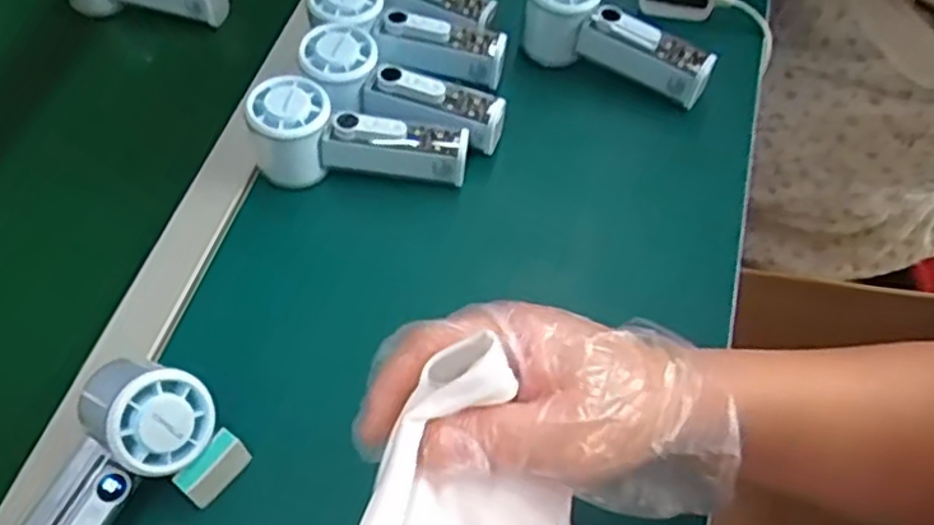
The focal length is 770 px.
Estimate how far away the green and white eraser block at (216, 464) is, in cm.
43.8
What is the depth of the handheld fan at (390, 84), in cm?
57.2
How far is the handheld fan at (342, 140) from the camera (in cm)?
55.1
